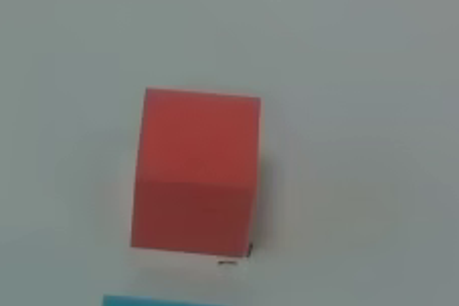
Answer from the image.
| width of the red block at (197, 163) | 40 mm. |
